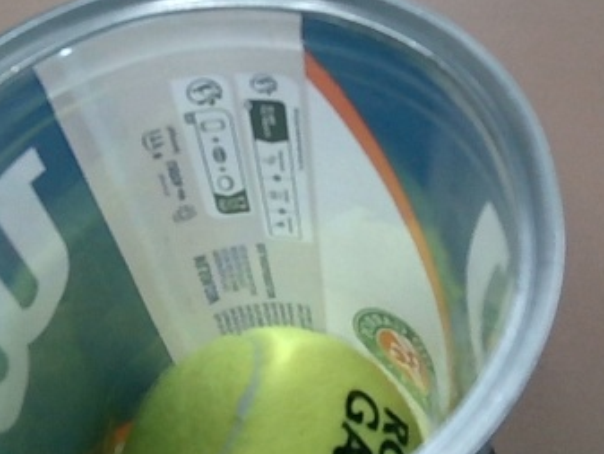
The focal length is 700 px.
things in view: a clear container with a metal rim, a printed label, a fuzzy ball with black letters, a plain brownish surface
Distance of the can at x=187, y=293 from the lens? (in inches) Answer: 6.7 inches.
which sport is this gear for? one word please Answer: tennis
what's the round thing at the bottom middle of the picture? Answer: a yellow-green tennis ball
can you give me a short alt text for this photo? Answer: looking into an open tennis ball can
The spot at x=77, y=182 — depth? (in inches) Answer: 5.6 inches.
